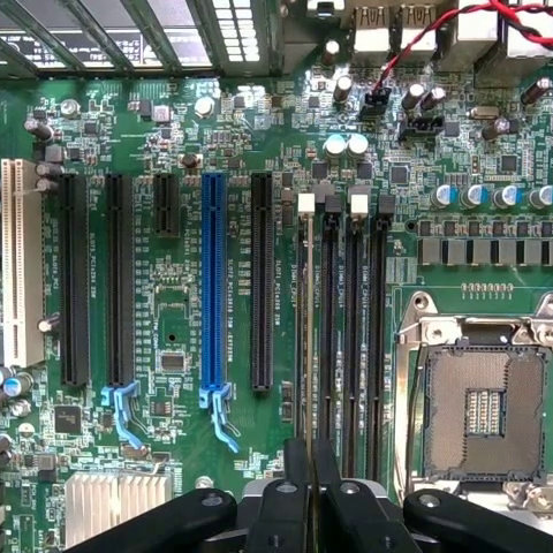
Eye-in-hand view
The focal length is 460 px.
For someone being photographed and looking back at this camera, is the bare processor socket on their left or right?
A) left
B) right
A)
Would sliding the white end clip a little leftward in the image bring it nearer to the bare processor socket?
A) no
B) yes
A)
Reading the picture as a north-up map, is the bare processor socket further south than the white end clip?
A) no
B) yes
B)
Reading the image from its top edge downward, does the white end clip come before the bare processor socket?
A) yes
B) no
A)
